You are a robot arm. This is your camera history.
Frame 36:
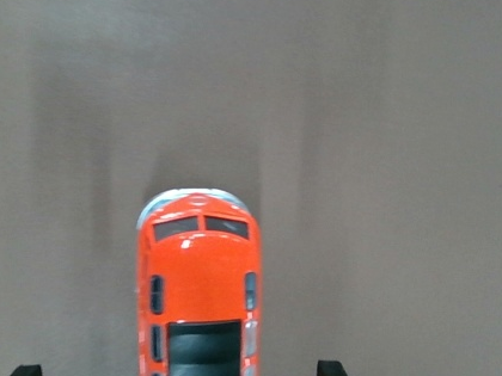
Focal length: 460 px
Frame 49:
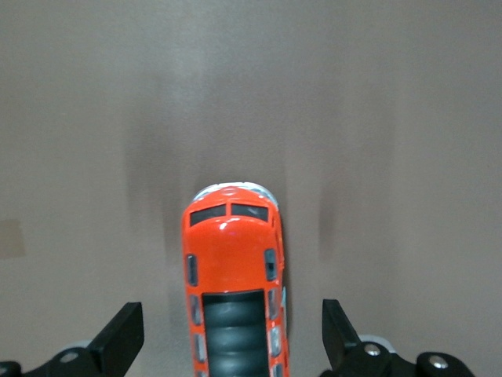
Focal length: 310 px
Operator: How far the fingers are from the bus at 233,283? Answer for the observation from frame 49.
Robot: 0.041 m.
